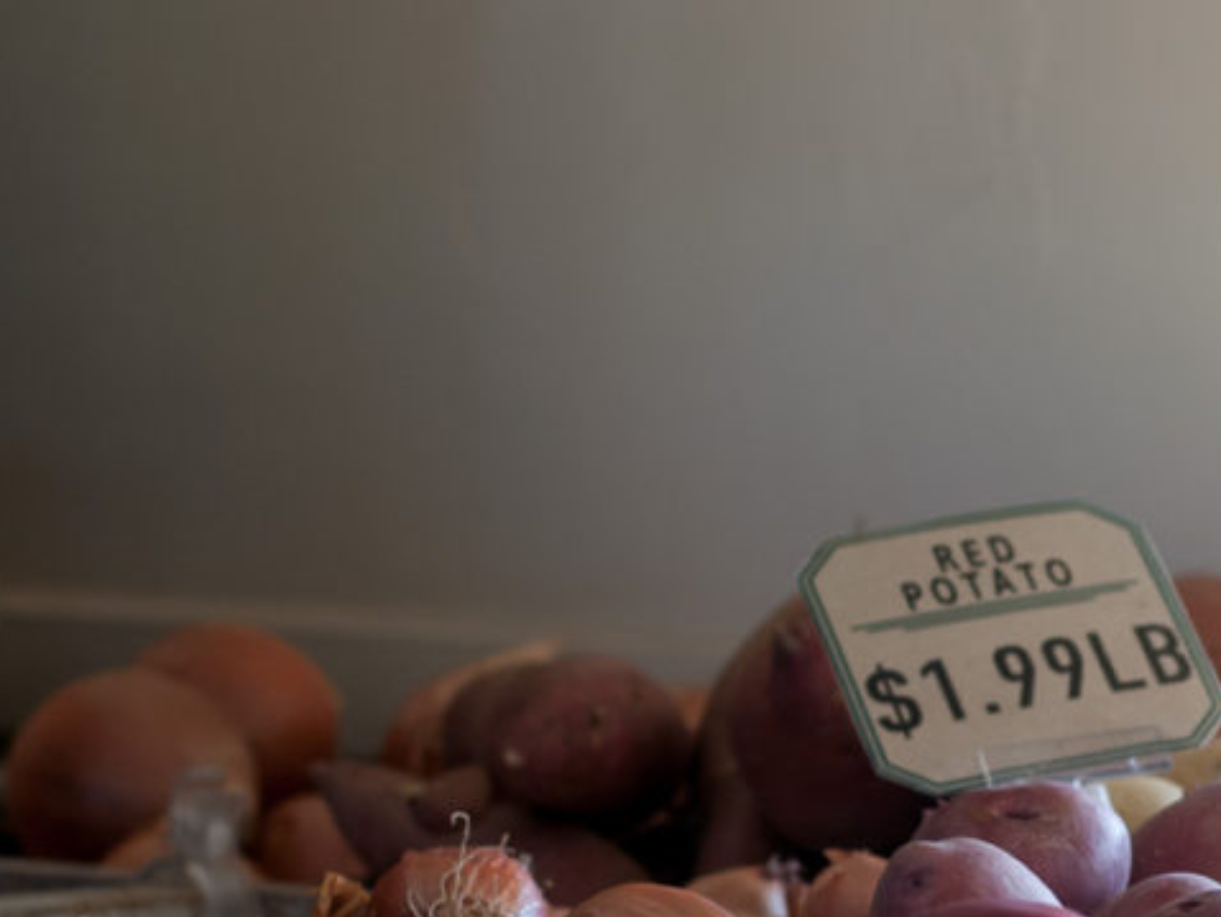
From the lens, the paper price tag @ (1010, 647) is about 0.99 meters away.
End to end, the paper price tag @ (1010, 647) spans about 0.11 meters.
